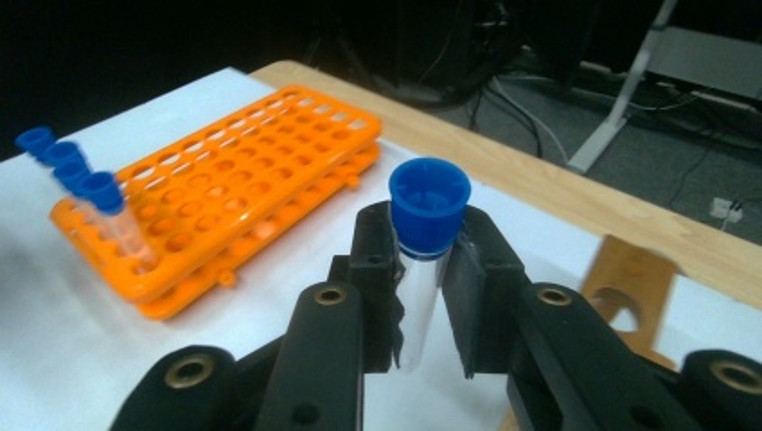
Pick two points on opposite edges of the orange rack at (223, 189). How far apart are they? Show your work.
Actual size ≈ 23.9 cm
Edges: (95, 269), (380, 122)
Size in the image = √((380 - 95)² + (269 - 122)²) = 321 px
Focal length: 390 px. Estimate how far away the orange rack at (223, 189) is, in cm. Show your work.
Depth = focal length × actual size / size in the image = 390 × 23.9 / 321 = 29.0 cm
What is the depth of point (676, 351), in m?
0.249
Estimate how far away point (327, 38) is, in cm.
147.0
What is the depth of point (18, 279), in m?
0.294
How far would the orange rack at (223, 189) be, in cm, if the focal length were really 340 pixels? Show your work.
Depth = focal length × actual size / size in the image = 340 × 23.9 / 321 = 25.3 cm
